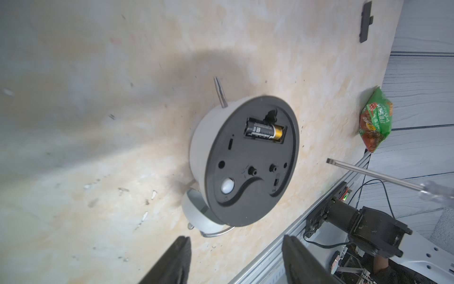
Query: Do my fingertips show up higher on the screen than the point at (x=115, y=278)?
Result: Yes.
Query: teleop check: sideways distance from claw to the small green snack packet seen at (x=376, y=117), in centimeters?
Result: Should be 32.7cm to the right.
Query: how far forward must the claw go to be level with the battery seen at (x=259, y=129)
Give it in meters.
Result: Approximately 0.060m.
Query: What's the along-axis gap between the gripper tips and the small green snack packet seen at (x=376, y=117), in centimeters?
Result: About 28.8cm along the axis.
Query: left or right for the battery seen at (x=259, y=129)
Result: Right for the battery seen at (x=259, y=129).
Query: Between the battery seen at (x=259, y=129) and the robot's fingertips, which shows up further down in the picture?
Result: In the picture, the robot's fingertips appear further down.
